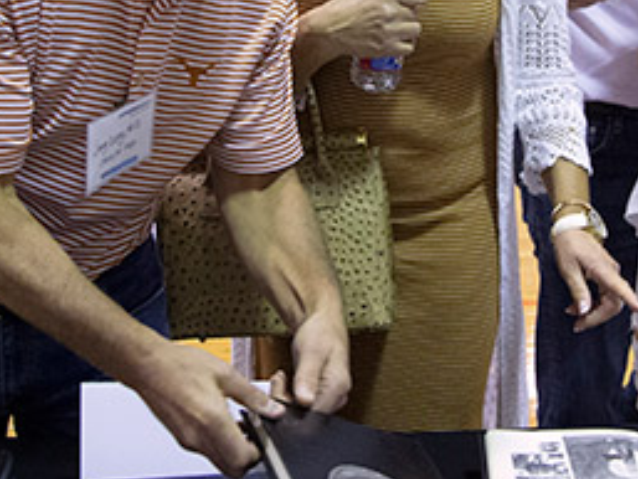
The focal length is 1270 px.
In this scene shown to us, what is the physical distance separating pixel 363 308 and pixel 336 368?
0.30 m

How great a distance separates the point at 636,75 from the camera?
2.04 metres

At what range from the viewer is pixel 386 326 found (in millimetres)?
1581

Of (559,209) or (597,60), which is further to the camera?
(597,60)

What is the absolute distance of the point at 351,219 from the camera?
155 cm

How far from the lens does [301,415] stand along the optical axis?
3.90 feet

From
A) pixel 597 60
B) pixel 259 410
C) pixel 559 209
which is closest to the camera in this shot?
pixel 259 410

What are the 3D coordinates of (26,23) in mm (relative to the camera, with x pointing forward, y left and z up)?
(1184, 273, 202)

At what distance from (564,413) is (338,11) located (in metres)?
0.94

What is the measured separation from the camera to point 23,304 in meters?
1.21

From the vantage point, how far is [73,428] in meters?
1.52

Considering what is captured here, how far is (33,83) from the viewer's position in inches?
48.6

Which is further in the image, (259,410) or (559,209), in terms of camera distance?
(559,209)

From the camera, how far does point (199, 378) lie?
1.14 m

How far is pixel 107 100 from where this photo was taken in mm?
1272

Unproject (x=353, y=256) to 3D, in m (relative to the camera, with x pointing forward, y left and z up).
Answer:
(1.55, -0.04, -0.02)

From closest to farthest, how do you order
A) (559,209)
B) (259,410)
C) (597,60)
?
1. (259,410)
2. (559,209)
3. (597,60)

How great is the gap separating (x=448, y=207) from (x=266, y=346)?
326 millimetres

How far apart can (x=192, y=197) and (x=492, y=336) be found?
1.57ft

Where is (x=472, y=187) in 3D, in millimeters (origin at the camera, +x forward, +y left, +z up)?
(1691, -207, 71)

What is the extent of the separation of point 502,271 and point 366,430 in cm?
64

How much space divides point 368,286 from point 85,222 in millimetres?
364
